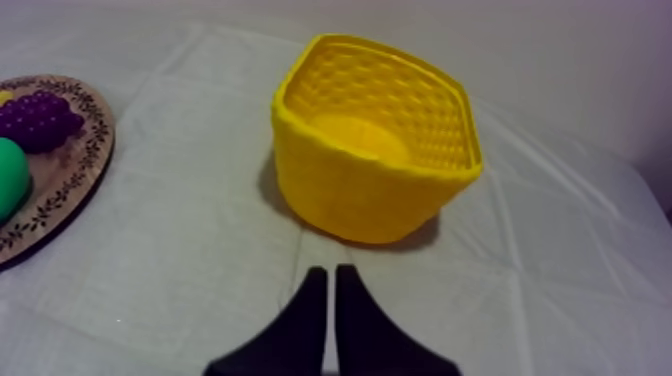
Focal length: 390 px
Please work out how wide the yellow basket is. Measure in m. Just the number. 0.159
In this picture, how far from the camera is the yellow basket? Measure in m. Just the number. 0.275
